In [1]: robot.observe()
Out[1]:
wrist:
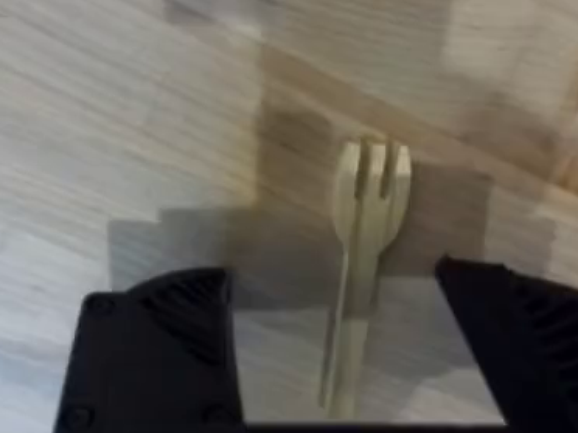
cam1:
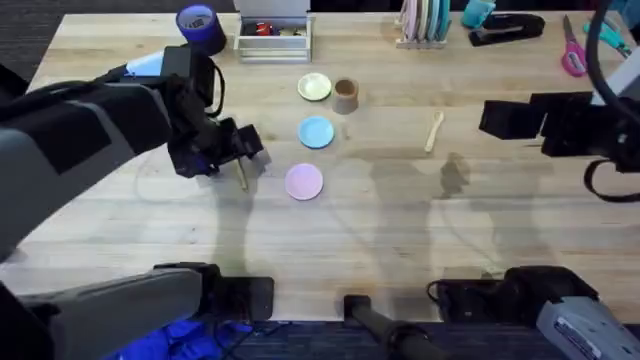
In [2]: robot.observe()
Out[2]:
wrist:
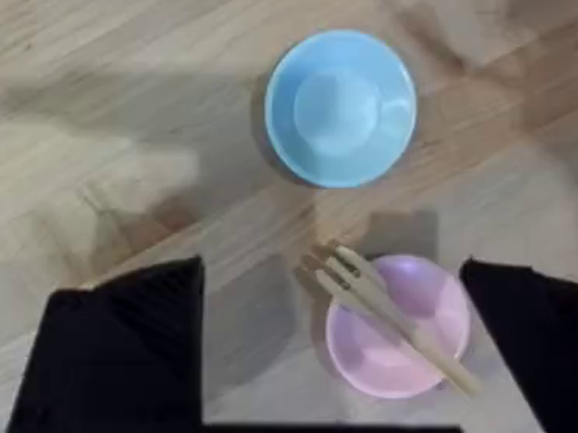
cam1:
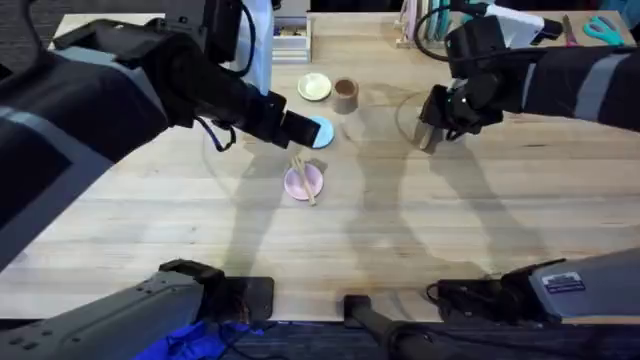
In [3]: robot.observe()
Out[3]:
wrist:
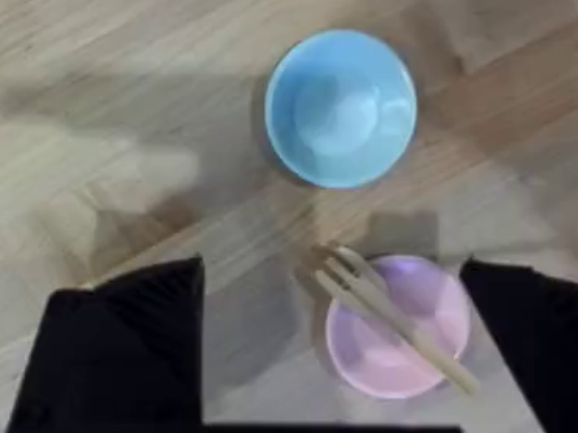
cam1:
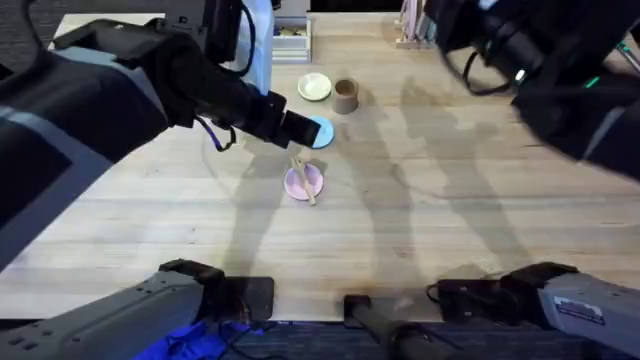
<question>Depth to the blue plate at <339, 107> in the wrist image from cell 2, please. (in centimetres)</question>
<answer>30.6 cm</answer>
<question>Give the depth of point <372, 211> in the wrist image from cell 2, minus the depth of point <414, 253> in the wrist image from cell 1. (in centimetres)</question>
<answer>10.2 cm</answer>
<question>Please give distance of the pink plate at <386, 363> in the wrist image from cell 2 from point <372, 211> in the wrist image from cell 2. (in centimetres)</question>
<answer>8.5 cm</answer>
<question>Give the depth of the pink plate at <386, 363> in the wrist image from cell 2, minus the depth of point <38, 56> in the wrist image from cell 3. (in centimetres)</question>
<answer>5.1 cm</answer>
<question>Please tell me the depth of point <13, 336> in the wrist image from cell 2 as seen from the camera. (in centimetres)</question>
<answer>28.0 cm</answer>
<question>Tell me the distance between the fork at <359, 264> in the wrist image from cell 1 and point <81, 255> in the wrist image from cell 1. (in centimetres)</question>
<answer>10.2 cm</answer>
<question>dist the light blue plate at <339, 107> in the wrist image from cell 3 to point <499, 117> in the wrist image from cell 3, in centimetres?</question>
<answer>9.2 cm</answer>
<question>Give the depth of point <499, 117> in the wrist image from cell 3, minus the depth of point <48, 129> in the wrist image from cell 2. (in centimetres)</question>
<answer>5.6 cm</answer>
